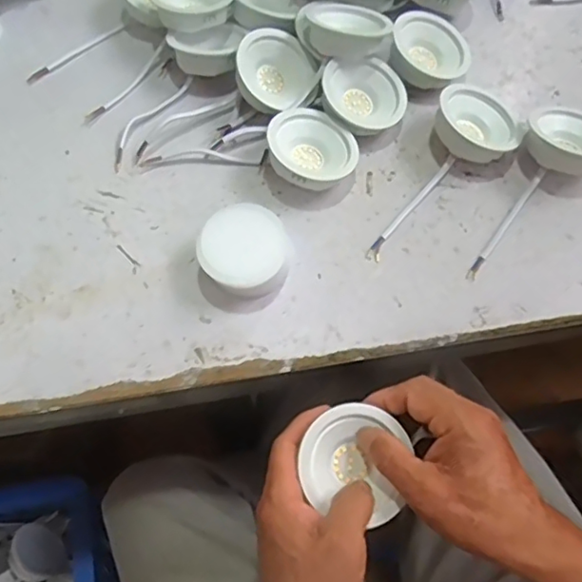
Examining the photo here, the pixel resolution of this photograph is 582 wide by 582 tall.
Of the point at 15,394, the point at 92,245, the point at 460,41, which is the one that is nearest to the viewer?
the point at 15,394

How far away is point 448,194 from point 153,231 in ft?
0.763

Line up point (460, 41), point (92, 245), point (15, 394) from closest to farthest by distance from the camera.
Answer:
point (15, 394), point (92, 245), point (460, 41)

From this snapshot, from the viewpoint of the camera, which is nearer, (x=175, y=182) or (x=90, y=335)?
(x=90, y=335)

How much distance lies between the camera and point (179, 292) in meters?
0.427

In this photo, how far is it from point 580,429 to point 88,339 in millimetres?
957

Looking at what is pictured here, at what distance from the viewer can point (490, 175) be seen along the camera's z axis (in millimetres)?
468

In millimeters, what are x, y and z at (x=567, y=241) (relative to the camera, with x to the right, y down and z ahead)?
(210, -38, 444)

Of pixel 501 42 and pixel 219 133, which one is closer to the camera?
pixel 219 133

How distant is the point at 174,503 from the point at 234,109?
35.3 cm

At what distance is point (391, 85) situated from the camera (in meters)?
0.483

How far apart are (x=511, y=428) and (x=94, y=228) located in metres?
0.407

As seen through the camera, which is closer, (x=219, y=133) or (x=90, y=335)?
(x=90, y=335)

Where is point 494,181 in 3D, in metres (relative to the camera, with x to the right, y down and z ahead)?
(0.163, -0.088, 0.467)

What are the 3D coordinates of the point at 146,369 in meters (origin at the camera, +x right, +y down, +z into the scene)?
(-0.100, 0.054, 0.403)

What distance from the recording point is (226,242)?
406 millimetres

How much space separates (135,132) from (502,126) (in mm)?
300

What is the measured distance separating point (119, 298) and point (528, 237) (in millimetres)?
310

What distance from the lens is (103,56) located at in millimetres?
526

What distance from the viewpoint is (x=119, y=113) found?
494mm

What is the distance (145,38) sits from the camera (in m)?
0.532

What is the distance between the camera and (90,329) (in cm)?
41.6

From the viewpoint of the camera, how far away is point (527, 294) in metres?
0.421
